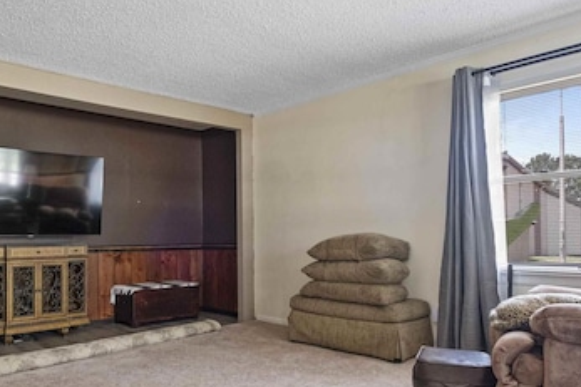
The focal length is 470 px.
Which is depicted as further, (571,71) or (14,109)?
(14,109)

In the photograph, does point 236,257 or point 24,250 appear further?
point 236,257

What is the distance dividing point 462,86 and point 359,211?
1341 millimetres

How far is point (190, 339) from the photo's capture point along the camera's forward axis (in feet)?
13.5

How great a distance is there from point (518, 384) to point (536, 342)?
22cm

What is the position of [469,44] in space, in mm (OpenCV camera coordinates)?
(1292, -1088, 3938)

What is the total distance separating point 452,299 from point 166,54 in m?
2.86

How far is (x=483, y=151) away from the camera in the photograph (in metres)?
3.72

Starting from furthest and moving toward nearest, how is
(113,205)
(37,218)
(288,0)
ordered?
(113,205) > (37,218) > (288,0)

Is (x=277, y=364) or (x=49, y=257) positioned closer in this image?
(x=277, y=364)

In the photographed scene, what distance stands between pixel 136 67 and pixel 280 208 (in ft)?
7.05

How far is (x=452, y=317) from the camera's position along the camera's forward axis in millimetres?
3647

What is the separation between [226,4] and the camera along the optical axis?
2.97m

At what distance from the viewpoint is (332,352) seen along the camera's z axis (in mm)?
3807

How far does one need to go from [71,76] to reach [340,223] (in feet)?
9.23

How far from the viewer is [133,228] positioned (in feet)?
17.1

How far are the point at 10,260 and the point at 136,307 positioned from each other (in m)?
1.31

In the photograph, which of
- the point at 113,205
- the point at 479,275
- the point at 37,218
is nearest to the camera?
the point at 479,275

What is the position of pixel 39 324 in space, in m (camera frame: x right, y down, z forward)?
(-2.31, 1.20, 3.90)

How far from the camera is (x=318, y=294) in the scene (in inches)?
162

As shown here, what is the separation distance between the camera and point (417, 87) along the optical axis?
4.28m

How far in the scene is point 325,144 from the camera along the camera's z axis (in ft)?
16.0

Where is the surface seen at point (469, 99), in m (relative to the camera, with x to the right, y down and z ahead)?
(1.27, -0.66, 3.80)
